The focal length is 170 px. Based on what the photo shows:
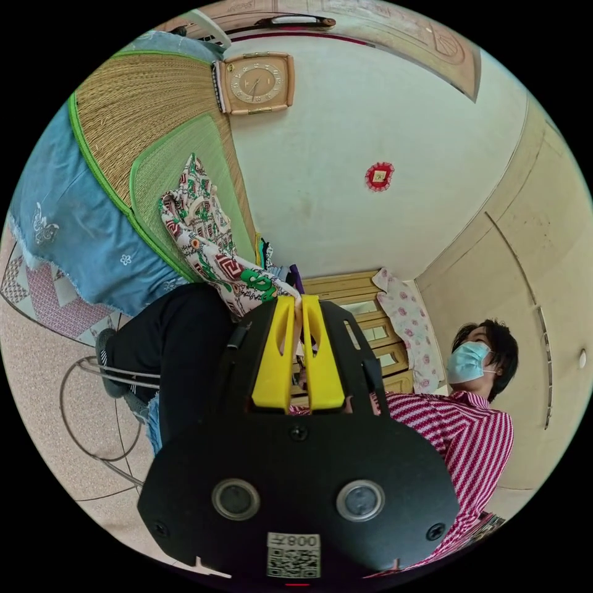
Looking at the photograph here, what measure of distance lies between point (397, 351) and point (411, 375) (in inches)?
15.72

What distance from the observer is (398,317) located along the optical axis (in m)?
2.299

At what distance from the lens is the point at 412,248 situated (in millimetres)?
2362

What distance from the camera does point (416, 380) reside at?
6.184 ft

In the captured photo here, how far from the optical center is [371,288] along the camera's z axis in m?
2.592

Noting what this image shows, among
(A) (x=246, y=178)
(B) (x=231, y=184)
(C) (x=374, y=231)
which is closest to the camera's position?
(B) (x=231, y=184)

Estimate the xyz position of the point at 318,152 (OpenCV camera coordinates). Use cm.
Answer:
(15.6, -121.6, 111.0)

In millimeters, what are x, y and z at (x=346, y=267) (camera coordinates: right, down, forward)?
(731, -524, 2622)

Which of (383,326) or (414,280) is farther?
(414,280)

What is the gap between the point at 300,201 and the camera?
1.538 meters

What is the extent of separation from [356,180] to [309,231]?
30.41 inches

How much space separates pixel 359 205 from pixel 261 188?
102.2 centimetres

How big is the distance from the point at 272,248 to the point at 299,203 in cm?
66.0

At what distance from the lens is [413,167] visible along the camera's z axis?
3.928 ft

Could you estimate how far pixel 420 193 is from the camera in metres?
1.470

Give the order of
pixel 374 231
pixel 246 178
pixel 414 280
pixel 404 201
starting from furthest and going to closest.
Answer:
1. pixel 414 280
2. pixel 374 231
3. pixel 404 201
4. pixel 246 178

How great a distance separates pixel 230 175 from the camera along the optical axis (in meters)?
0.858

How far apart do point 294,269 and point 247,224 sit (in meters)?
0.966

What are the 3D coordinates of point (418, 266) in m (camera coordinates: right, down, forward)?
(2.293, -0.658, 2.847)

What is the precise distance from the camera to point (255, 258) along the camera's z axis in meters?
1.564

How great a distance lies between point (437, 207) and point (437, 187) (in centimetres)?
35.1

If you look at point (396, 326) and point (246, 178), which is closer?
point (246, 178)

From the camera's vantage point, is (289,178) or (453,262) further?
(453,262)
